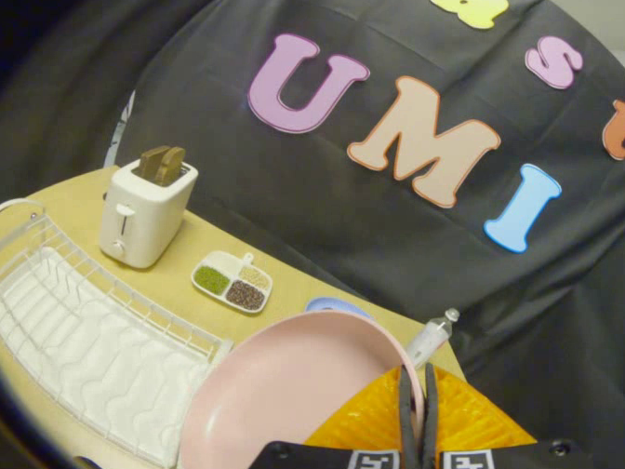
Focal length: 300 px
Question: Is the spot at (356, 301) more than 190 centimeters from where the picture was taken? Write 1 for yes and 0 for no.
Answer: 0

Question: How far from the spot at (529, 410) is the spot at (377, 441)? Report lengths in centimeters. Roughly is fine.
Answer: Around 110 centimeters.

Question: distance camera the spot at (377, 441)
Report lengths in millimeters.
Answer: It's roughly 72 millimeters from the lens.

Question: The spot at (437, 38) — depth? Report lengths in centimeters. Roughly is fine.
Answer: Maybe 64 centimeters.

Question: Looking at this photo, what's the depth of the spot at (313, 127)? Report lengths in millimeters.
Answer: I'd estimate 778 millimeters.

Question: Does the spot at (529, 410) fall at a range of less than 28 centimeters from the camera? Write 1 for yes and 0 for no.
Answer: 0

